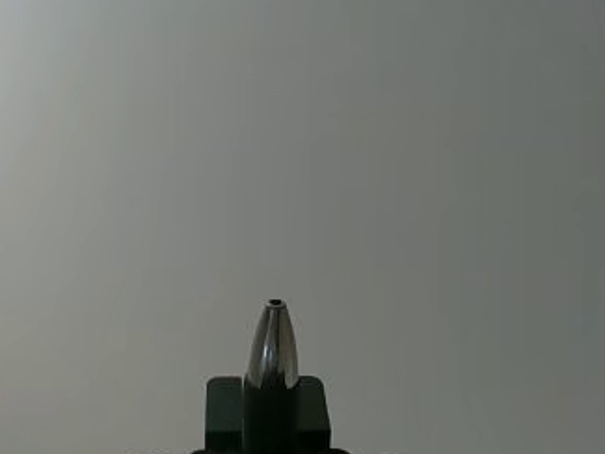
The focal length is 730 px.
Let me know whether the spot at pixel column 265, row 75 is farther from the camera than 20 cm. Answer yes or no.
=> yes
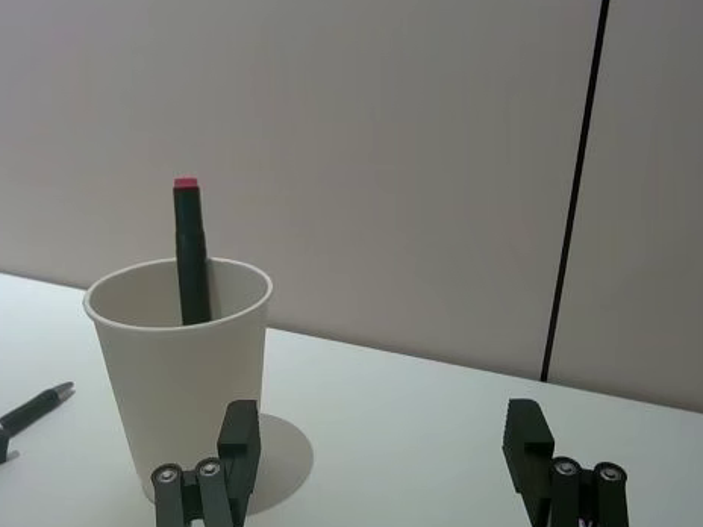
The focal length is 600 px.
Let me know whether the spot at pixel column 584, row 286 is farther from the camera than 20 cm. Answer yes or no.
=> yes
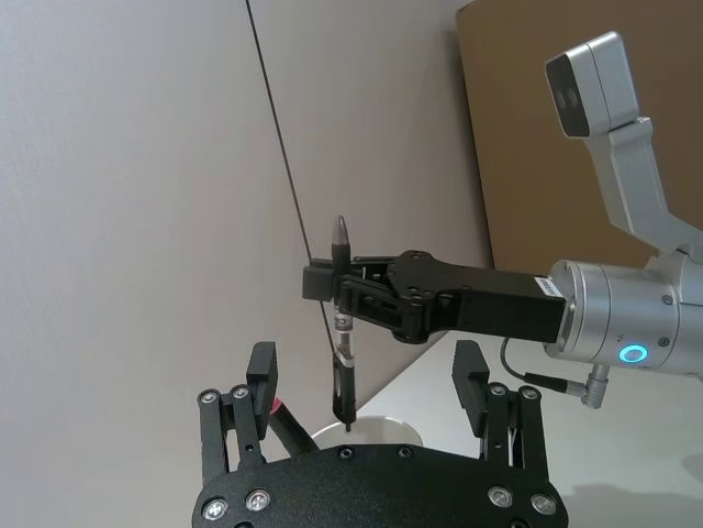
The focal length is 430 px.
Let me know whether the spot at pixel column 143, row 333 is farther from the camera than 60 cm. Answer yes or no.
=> no
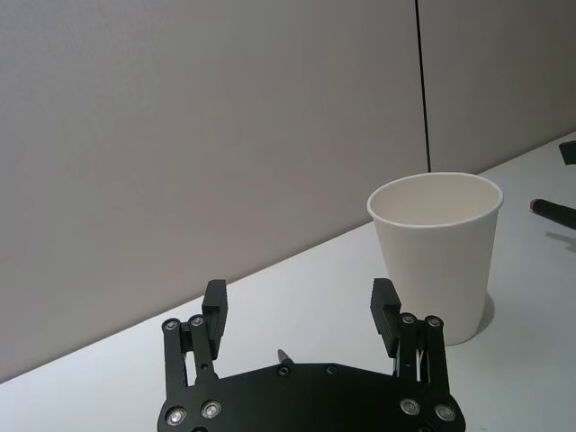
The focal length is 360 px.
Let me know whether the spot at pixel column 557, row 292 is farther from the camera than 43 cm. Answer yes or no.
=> no
